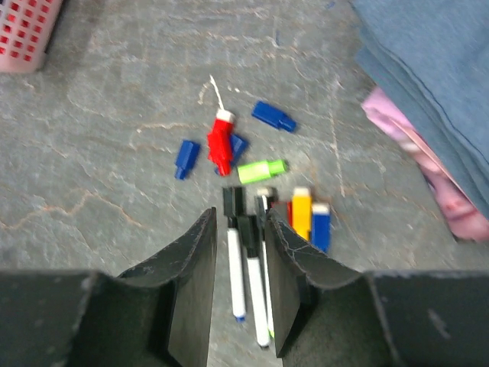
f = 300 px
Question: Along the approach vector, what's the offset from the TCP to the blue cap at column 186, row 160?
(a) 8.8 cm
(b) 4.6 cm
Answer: a

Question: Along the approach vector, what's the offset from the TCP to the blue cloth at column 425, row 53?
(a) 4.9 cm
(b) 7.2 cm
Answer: b

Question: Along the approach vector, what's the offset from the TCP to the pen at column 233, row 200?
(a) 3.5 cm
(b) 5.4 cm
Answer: b

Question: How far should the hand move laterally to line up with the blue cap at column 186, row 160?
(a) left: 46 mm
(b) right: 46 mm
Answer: a

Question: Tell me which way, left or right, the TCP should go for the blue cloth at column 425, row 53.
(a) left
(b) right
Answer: b

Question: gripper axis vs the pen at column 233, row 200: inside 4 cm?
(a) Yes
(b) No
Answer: b

